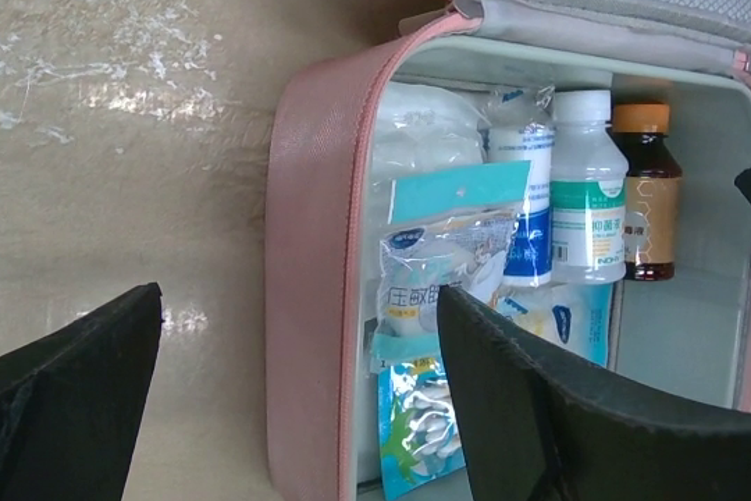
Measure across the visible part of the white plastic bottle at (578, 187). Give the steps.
True size ≈ 3.6 cm
Edge pixels: (551, 187), (623, 187)
Size in pixels = 623 − 551 = 72 px
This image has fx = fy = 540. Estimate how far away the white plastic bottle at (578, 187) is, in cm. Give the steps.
Distance = focal length × true size ÷ size in pixels = 540 × 3.6 ÷ 72 = 27.0 cm
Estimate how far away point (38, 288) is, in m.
0.206
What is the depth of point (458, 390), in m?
0.125
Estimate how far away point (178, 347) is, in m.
0.233
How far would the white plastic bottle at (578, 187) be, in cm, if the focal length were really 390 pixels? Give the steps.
Distance = focal length × true size ÷ size in pixels = 390 × 3.6 ÷ 72 = 19.5 cm
